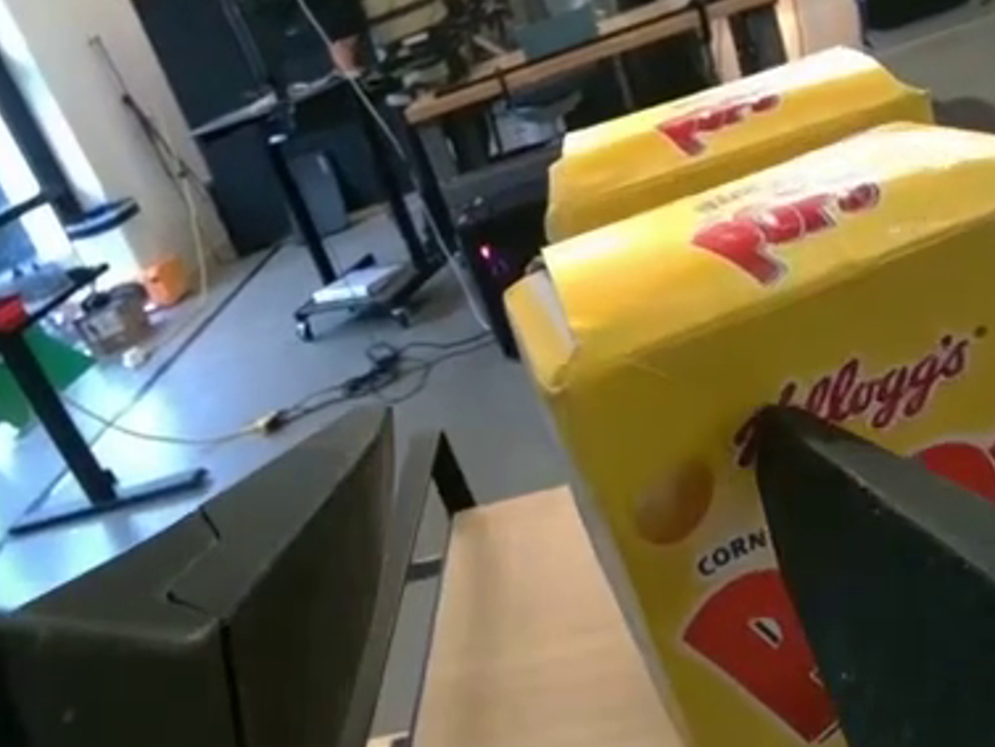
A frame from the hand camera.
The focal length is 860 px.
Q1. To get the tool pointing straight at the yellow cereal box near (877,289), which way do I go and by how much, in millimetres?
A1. 35 right and 21 up

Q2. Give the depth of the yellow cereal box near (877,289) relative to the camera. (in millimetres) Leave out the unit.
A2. 104

